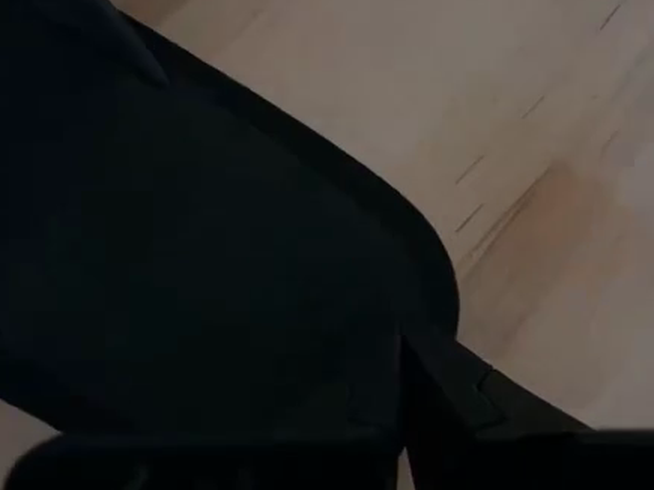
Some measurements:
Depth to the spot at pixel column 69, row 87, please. Close to 13.6 cm.
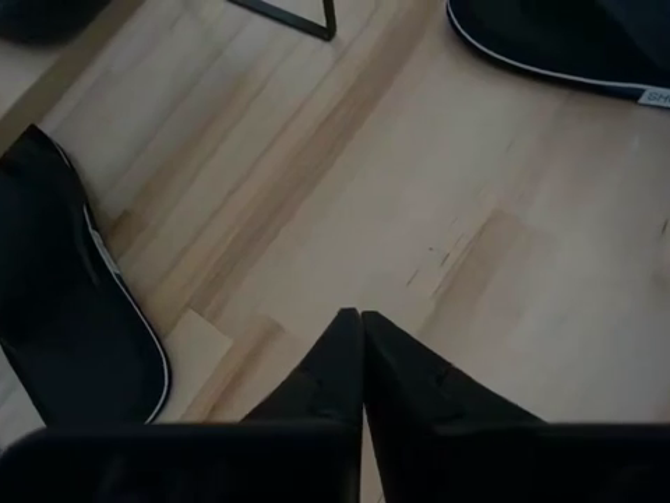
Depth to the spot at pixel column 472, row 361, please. Close to 26.7 cm.
